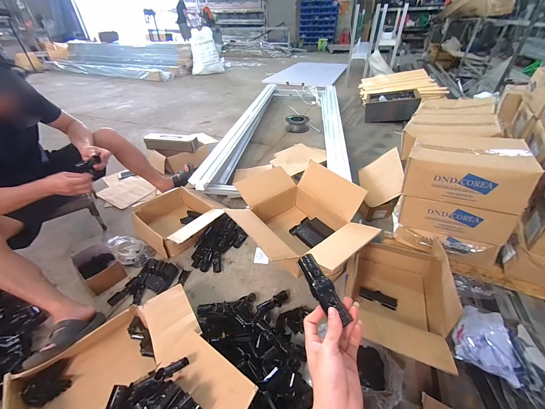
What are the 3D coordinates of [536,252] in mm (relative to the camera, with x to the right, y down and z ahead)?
(821, 148, 744)

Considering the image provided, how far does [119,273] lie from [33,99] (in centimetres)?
77.3

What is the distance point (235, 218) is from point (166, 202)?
0.70 meters

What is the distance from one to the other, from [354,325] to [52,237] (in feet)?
5.19

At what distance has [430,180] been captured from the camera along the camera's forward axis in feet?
2.47

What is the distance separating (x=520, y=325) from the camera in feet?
2.42

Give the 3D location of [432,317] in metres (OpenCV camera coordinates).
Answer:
(0.541, 0.379, 0.806)

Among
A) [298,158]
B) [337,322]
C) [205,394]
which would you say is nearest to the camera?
[337,322]

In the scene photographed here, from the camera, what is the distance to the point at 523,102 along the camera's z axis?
1.07 meters

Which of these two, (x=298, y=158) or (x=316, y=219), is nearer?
(x=316, y=219)

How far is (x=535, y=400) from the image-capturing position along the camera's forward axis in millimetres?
638

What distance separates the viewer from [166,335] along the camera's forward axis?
729 millimetres

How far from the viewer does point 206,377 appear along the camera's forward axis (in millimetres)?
621

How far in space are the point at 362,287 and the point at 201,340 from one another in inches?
24.87

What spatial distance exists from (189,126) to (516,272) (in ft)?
8.53

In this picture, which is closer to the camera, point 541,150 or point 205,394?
point 205,394

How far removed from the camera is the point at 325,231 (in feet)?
3.35

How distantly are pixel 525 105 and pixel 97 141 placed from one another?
1973mm

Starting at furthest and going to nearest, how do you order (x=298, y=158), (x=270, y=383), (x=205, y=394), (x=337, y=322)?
(x=298, y=158) > (x=270, y=383) > (x=205, y=394) > (x=337, y=322)

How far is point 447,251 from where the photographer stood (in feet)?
2.88

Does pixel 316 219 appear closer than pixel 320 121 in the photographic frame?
Yes

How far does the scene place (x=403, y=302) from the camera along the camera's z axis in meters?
0.89

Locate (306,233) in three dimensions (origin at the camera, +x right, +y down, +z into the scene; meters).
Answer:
(0.147, 0.127, 1.033)
